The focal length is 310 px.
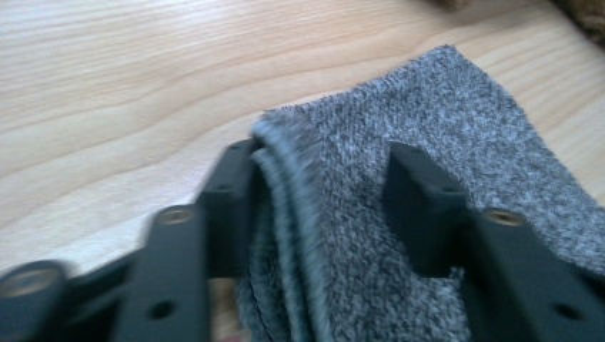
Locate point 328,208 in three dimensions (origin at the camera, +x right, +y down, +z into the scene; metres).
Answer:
(0.008, 0.011, 0.095)

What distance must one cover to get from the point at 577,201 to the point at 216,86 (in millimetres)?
149

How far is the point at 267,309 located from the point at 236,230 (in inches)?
1.13

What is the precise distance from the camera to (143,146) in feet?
0.356

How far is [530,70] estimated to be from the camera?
0.576 feet

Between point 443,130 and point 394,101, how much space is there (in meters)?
0.022

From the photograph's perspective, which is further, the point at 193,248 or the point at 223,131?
the point at 223,131

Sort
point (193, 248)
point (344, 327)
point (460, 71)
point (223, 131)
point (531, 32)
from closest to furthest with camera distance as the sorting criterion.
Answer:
point (193, 248), point (344, 327), point (223, 131), point (460, 71), point (531, 32)

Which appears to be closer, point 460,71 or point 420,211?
point 420,211

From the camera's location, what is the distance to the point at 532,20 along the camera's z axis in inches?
7.83

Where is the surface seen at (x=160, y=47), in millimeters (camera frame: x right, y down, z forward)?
(-59, -51, 127)

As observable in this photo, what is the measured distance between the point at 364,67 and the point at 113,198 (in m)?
0.118

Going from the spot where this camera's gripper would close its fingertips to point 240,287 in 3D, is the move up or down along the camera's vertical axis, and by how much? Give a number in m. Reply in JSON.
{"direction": "down", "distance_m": 0.037}

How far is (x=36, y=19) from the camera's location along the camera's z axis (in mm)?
121

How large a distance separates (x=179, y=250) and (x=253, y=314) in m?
0.036

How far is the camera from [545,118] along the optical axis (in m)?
0.161

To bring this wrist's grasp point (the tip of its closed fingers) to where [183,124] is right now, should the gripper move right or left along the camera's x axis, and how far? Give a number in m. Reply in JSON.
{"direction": "left", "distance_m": 0.049}

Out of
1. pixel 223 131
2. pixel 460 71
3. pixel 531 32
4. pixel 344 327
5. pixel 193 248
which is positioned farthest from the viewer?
pixel 531 32

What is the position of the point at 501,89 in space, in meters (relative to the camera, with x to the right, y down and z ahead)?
(0.093, -0.038, 0.143)

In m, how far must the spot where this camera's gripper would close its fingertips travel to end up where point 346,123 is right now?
0.016

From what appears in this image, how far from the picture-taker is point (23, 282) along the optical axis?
0.181ft

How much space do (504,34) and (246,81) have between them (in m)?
0.162

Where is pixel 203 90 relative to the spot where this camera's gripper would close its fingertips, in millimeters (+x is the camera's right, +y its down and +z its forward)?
(-44, -28, 16)

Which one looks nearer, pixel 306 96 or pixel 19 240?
pixel 19 240

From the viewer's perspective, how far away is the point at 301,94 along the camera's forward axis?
13.3 centimetres

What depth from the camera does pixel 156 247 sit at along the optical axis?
2.41 inches

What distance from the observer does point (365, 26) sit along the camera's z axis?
0.528 ft
